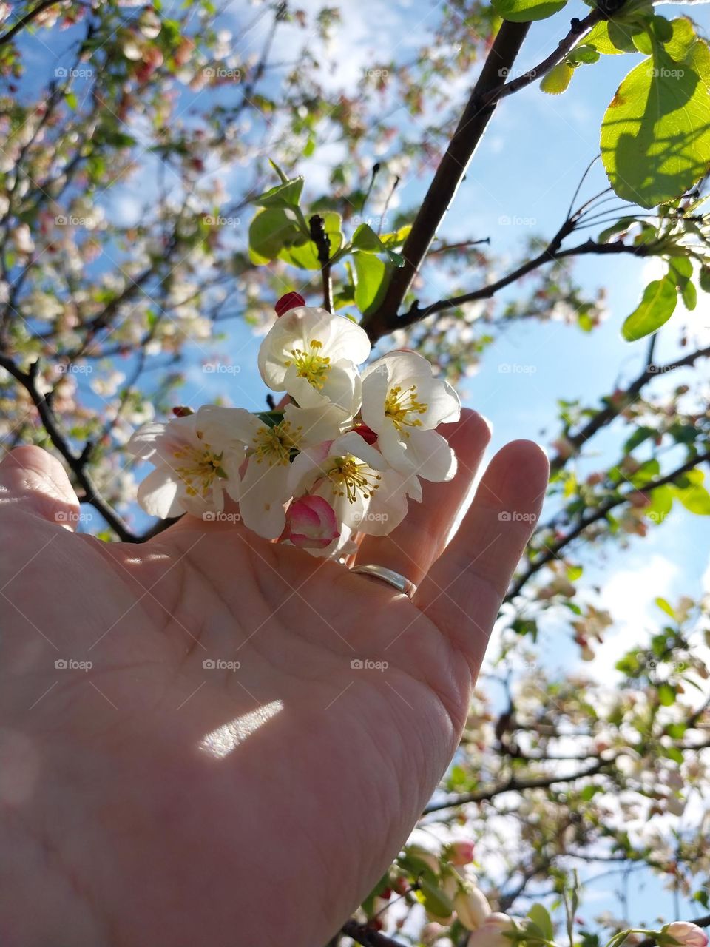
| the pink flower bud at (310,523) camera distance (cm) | 20.8 |
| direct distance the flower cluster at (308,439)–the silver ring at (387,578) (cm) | 4.7 |
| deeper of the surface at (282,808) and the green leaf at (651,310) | green leaf at (651,310) |
